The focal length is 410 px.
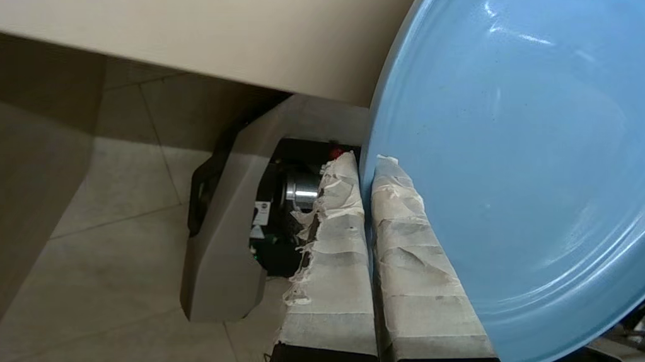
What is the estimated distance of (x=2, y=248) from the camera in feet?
1.475

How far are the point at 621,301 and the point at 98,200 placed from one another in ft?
3.643

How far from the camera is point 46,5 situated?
13.1 centimetres

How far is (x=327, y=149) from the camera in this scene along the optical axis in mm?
904

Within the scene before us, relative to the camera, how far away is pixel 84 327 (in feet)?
3.830

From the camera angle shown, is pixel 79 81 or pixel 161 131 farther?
pixel 161 131

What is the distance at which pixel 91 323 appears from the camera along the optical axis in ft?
3.835

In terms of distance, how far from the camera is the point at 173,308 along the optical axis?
1.222 metres

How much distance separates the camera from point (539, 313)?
0.186 metres

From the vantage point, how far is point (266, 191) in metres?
0.955

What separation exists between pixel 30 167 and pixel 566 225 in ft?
1.844

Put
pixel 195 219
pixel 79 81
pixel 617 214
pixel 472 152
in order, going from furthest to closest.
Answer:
pixel 195 219 > pixel 79 81 > pixel 617 214 > pixel 472 152

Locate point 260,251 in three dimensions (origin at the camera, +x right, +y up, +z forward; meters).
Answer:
(-0.153, -0.176, 1.006)

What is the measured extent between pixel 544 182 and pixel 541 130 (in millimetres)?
24

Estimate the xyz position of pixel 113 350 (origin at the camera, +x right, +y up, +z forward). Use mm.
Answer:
(-635, -519, 1225)

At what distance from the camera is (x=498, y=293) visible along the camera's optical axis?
0.184 m

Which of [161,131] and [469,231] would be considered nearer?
[469,231]

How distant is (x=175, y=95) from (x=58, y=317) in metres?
0.715

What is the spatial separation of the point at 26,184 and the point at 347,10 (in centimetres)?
50.0

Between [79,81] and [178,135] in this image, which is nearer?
[79,81]

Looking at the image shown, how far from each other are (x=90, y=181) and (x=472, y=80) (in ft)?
3.521

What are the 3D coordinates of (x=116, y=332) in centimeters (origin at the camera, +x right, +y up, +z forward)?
(-61.4, -45.2, 120.3)

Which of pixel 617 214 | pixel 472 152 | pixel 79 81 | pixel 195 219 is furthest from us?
pixel 195 219
